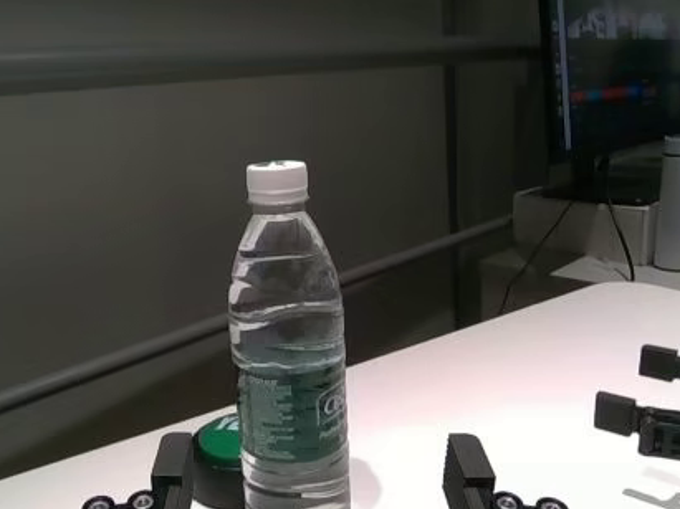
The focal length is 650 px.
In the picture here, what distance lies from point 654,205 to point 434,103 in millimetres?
484

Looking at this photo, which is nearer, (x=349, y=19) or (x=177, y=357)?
(x=177, y=357)

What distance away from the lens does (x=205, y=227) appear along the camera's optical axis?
3.384ft

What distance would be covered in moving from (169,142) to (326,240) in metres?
0.376

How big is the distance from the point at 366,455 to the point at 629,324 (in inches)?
14.47

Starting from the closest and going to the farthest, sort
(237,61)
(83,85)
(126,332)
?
(83,85), (237,61), (126,332)

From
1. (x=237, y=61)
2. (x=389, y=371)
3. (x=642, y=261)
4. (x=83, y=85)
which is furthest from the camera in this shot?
(x=642, y=261)

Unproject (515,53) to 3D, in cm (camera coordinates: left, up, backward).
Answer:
(-31.6, 36.4, -121.6)

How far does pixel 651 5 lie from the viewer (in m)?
1.222

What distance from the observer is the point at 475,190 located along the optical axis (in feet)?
5.052

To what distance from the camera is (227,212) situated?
105.7 centimetres

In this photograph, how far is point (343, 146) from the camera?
4.005ft

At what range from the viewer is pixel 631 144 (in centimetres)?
119.3

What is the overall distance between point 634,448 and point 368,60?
2.186ft

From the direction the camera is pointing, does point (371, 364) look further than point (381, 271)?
No

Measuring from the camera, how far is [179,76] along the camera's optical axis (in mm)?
748

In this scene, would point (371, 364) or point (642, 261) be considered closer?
point (371, 364)

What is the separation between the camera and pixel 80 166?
34.40 inches

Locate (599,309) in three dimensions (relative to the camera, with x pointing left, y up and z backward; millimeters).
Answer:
(-289, -63, -748)

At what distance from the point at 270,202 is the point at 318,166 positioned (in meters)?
0.862

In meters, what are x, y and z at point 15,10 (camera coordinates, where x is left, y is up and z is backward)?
(0.411, 0.310, -0.796)

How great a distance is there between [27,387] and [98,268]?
265 millimetres

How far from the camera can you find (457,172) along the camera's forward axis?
148.3cm
